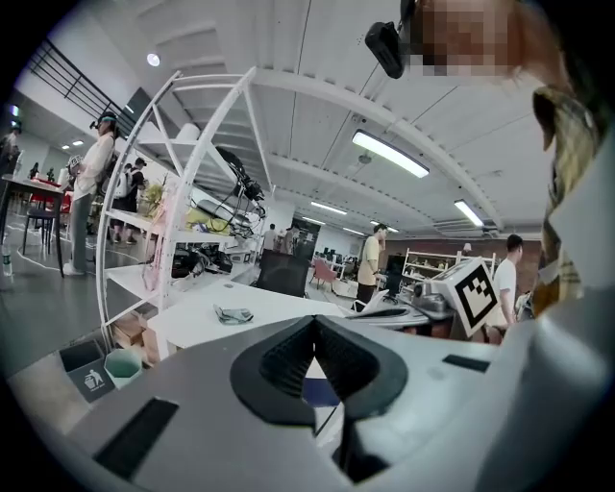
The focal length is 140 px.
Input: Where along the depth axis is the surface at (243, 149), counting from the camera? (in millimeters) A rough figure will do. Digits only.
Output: 1196
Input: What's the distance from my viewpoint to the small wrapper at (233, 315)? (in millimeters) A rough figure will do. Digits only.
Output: 500
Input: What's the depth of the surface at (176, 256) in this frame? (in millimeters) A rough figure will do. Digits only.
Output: 920
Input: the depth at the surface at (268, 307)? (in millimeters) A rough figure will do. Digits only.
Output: 707
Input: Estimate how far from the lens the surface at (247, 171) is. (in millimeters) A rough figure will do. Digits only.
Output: 1704
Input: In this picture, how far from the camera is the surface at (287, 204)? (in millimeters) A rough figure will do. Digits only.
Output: 4779
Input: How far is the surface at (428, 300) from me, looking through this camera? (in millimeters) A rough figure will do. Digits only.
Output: 149
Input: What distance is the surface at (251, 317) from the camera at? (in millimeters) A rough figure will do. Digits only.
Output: 515
